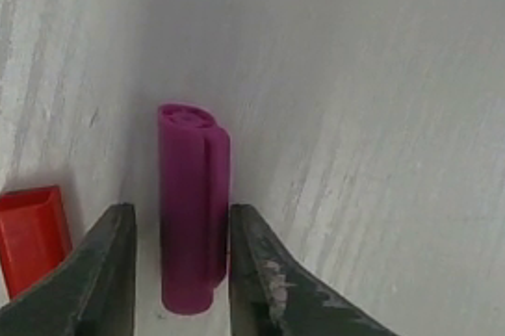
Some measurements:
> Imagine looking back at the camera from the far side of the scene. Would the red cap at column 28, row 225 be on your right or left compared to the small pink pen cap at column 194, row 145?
right
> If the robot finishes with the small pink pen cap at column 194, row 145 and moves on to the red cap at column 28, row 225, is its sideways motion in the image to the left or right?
left
